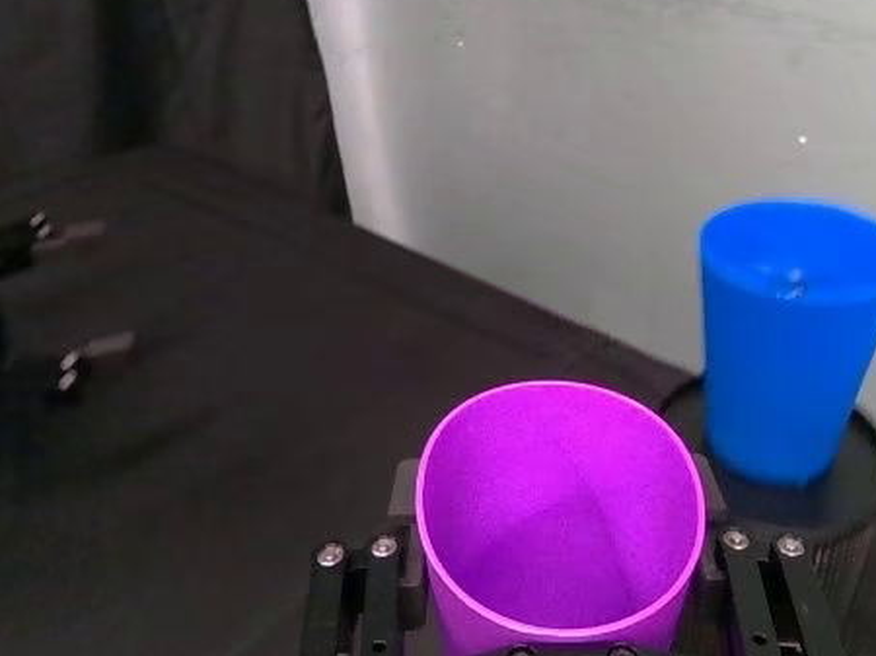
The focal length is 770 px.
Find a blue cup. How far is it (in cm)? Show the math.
Pixel: (801, 275)
Edge pixels: (805, 203), (805, 483)
Apparent span = 483 - 203 = 280 px
Real span: about 9.6 cm
Depth = focal length * real span / apparent span = 770 * 9.6 / 280 = 26.4 cm
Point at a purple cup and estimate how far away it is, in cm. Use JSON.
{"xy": [559, 497], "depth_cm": 17.4}
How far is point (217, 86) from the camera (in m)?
0.907
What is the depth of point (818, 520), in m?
0.245
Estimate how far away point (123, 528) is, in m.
0.374
